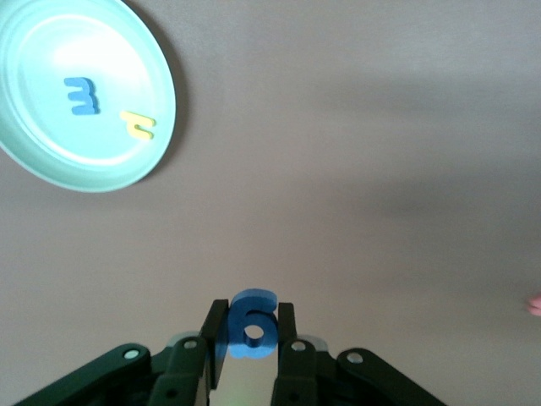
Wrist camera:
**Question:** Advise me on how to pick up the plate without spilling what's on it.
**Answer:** Grip it by the rim and keep it level so the loose pieces don't slide off.

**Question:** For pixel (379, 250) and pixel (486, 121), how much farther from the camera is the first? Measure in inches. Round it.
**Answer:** ~3 inches

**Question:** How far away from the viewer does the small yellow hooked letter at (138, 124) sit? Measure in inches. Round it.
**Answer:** ~13 inches

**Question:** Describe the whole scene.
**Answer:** A black two-fingered gripper holds a blue piece shaped like a 6 above a plain, pale surface. A light turquoise plate at the upper left has a blue character and a yellow character on it. A bit of something pink shows at the right edge.

